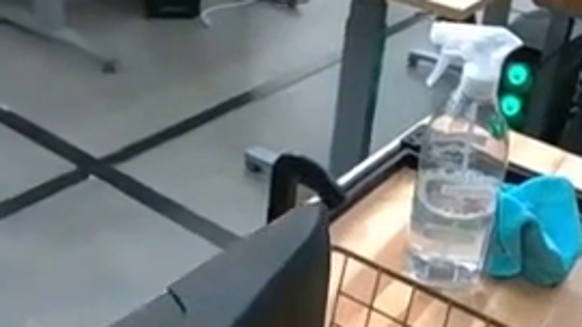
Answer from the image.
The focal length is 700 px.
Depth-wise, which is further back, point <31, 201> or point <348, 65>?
point <31, 201>
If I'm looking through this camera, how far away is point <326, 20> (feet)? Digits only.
12.3
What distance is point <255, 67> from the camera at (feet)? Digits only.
10.4
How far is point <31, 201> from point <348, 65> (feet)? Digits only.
3.5
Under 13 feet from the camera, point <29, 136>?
Yes.
